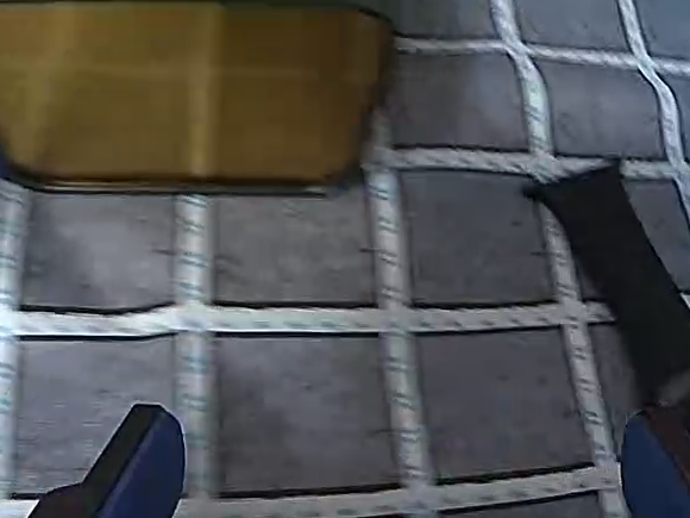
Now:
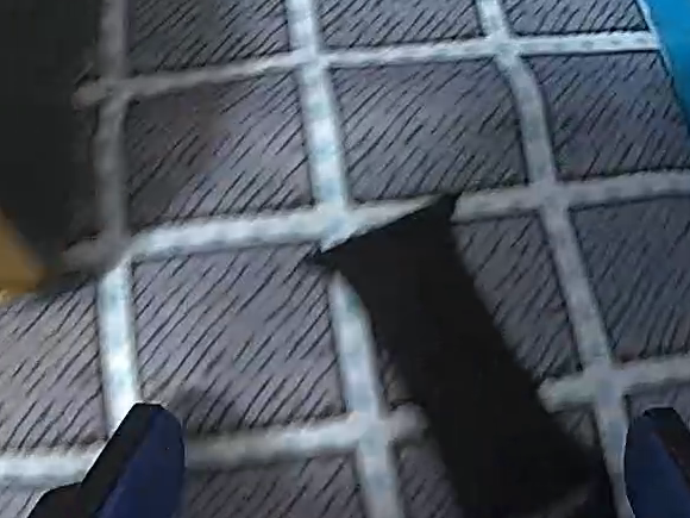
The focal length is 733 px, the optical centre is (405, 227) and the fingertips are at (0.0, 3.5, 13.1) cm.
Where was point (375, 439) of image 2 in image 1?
[576, 320]
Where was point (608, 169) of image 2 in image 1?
out of view
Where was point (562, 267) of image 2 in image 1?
out of view
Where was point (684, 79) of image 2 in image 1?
out of view
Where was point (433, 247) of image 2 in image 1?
[615, 192]
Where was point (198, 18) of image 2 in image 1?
[428, 1]
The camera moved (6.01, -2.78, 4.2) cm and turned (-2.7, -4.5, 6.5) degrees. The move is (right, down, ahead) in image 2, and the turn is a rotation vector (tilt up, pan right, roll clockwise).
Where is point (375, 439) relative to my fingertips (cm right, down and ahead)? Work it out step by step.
Match in image 1: (576, 320)
Lens distortion: small
Without the rotation = (576, 320) rotated by (2.7, 4.5, -6.5) degrees = (645, 263)
Disparity in x = 645 - 375 = 270 px
Pixels from centre = 645 - 405 = 240 px
Depth = (focal length * move right - pixels from centre * move ahead) / disparity = (733 * 6.01 - 240 * 4.2) / 270 = (4405.33 - 1008) / 270 = 3397.33 / 270 = 12.6 cm
Right of the camera: about -0.5 cm
Down from the camera: about 3.8 cm
From the fingertips = (right, down, depth) - fingertips = (-0.5, 3.8, 12.6) - (0.0, 3.5, 13.1) = (-0.5, 0.3, -0.5) cm
Would closing now pinch that exact spot? yes
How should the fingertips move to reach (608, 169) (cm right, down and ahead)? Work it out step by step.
Match in image 1: out of view, so can't triangulate
Estimated depth: about 14.9 cm
Right of the camera: about 4.3 cm
Down from the camera: about -1.2 cm
From the fingertips = (right, down, depth) - fingertips = (4.3, -1.2, 14.9) - (0.0, 3.5, 13.1) = (4.3, -4.7, 1.8) cm
Would closing now pinch that exact spot? no
